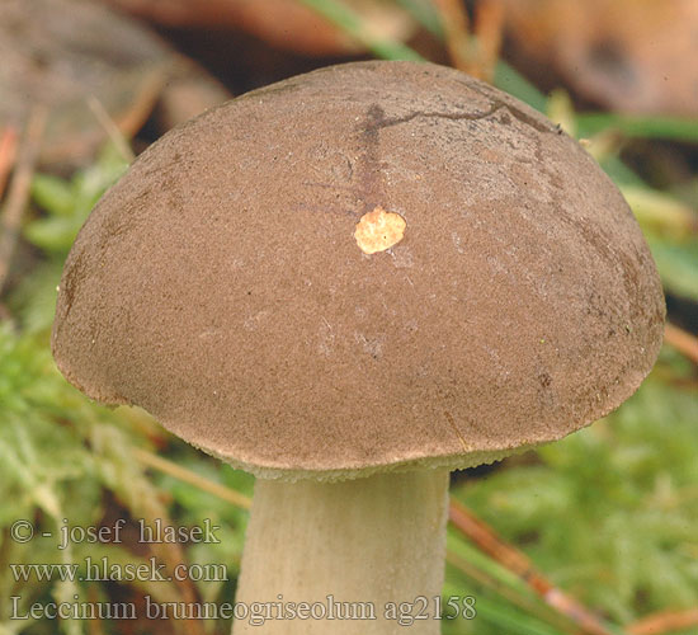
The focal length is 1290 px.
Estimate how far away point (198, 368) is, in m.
0.152
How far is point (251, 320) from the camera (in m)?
0.152
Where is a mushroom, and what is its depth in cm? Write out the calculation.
Position in the image: (362, 315)
Endpoints: (93, 396), (636, 224)
Size in pixels = sqrt((636 - 93)**2 + (396 - 224)**2) = 570 px
True size ~ 7.0 cm
Distance from the camera = focal length * true size / size in pixels = 1290 * 7.0 / 570 = 15.8 cm
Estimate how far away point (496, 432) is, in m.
0.151
